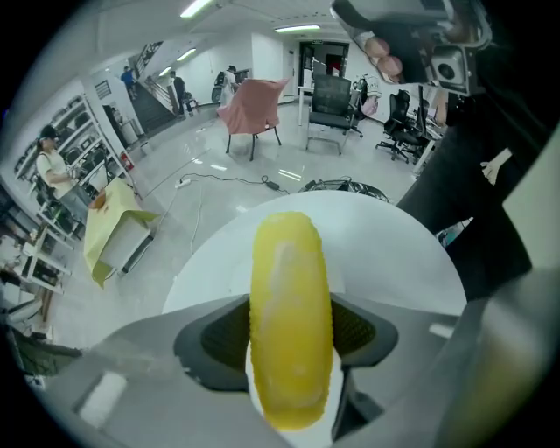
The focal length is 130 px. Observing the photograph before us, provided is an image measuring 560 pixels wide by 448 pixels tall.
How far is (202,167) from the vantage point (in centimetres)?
141.9

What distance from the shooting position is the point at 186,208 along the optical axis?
107.1cm

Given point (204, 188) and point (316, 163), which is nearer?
point (204, 188)

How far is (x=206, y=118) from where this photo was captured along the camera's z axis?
267.9 centimetres

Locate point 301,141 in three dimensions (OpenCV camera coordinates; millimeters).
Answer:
(252, -1292, 1739)

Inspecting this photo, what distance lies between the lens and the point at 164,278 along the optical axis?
2.392ft

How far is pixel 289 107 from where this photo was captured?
10.121 ft

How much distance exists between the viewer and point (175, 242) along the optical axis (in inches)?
34.84

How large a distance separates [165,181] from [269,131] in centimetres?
176.2

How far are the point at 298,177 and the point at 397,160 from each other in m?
1.887

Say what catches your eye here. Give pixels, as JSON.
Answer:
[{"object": "yellow corn", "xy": [289, 297]}]

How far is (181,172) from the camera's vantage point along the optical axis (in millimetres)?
1390

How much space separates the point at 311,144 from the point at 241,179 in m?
1.163

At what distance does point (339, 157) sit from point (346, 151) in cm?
25.8

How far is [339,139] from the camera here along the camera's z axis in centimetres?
182.8

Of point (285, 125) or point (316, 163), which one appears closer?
point (316, 163)

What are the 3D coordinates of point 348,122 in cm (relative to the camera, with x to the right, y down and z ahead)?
(76.1, -125.2, 122.7)

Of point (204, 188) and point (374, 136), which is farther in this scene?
point (374, 136)
